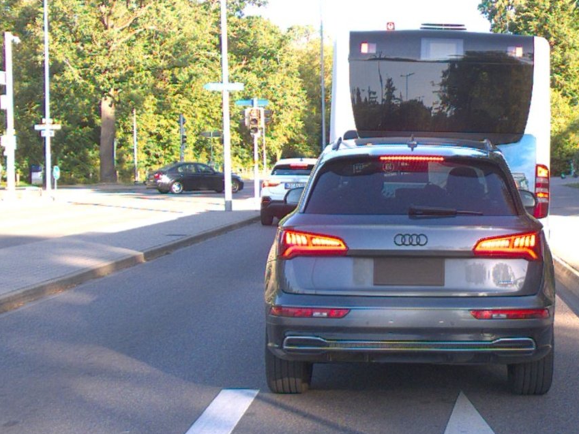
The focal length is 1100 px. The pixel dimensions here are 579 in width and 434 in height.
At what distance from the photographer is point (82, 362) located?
8.57m

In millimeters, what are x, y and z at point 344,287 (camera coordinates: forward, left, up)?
(6548, -325, -398)

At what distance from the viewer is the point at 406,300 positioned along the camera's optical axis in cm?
653

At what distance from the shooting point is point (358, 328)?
6.54 metres

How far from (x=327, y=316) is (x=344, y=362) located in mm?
466

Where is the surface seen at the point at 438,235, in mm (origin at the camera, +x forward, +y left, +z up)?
(6506, -882, -108)

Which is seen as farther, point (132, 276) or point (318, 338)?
point (132, 276)

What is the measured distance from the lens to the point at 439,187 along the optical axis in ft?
21.7

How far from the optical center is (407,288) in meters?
6.54

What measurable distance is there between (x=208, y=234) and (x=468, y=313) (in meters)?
15.7

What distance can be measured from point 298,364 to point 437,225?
1279mm

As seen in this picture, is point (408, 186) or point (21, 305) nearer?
point (408, 186)

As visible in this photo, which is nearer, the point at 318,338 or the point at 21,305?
the point at 318,338

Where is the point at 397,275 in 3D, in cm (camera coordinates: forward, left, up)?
(658, -65, -34)

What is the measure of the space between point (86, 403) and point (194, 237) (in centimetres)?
1346

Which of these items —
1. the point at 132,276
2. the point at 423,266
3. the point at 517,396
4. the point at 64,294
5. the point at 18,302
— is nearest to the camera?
the point at 423,266

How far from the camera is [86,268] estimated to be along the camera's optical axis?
14.9m

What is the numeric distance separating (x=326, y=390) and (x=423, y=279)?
0.87m

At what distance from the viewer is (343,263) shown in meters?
6.63

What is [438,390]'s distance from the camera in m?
6.91

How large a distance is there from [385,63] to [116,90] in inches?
2258

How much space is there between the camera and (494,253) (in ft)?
21.5

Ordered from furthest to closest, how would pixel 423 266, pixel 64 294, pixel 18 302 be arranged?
1. pixel 64 294
2. pixel 18 302
3. pixel 423 266
